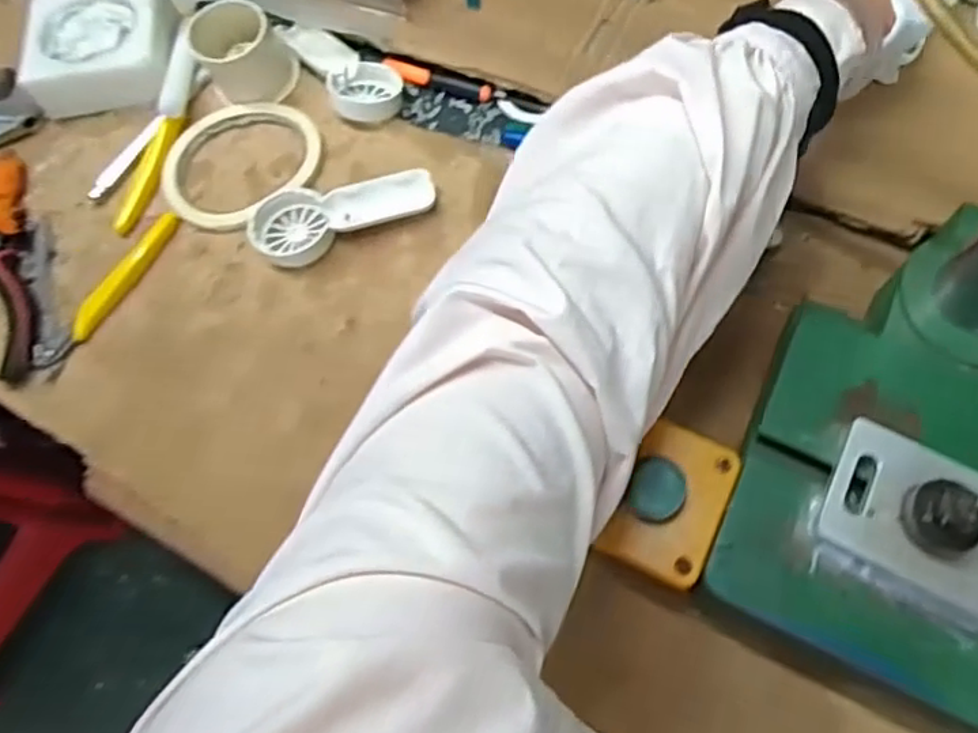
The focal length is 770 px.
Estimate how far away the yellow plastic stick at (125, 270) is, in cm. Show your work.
Edge pixels: (176, 216), (70, 338)
Actual span ≈ 10.0 cm
Span in pixels = √((176 − 70)² + (338 − 216)²) = 162 px
Depth = focal length × actual span / span in pixels = 770 × 10.0 / 162 = 47.5 cm
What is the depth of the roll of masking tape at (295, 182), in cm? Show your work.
Edge pixels: (162, 167), (319, 167)
Actual span ≈ 10.3 cm
Span in pixels = 319 − 162 = 157 px
Depth = focal length × actual span / span in pixels = 770 × 10.3 / 157 = 50.5 cm
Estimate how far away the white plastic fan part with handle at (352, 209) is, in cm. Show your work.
Edge pixels: (253, 248), (425, 170)
Actual span ≈ 11.9 cm
Span in pixels = √((425 − 253)² + (248 − 170)²) = 189 px
Depth = focal length × actual span / span in pixels = 770 × 11.9 / 189 = 48.5 cm
